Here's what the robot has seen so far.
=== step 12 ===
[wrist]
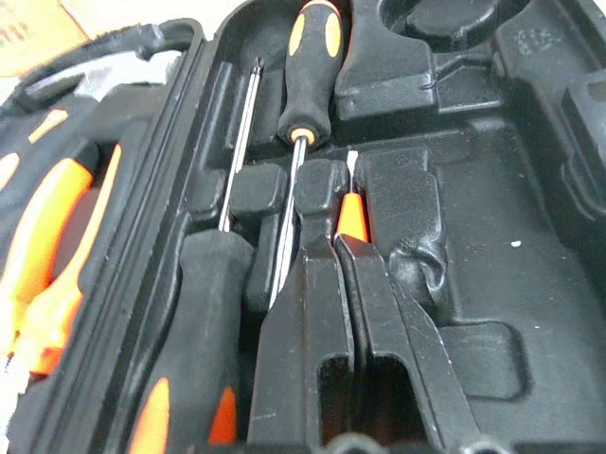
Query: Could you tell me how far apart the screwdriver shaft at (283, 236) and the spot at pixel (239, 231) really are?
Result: 1.7 cm
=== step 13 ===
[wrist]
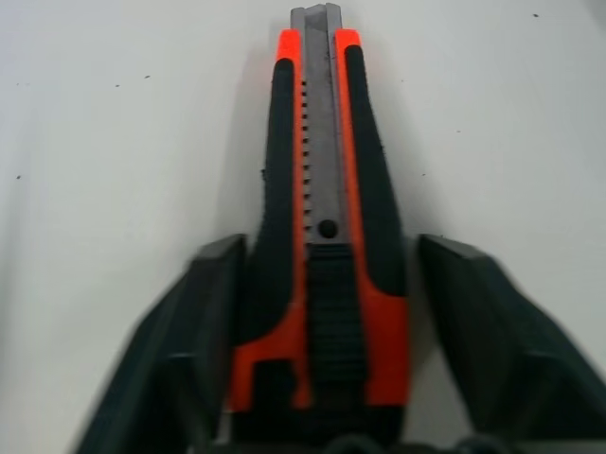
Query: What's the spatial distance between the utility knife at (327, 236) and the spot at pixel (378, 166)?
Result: 2.2 cm
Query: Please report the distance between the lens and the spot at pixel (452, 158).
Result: 10.9 cm
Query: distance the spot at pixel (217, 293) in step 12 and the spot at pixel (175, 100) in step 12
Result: 9.3 cm
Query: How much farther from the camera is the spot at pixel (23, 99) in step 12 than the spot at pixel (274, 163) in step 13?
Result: 11.8 cm
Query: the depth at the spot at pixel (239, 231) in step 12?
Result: 12.5 cm
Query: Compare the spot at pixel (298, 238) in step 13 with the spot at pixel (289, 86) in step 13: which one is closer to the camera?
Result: the spot at pixel (298, 238) in step 13
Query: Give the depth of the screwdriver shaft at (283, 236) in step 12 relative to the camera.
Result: 11.6 cm
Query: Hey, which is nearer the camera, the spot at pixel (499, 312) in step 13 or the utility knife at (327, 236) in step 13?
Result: the spot at pixel (499, 312) in step 13
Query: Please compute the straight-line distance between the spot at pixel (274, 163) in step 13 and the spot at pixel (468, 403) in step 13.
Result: 6.9 cm
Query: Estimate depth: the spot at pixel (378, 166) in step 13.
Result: 9.5 cm
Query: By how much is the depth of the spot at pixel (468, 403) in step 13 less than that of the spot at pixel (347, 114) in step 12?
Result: 6.0 cm
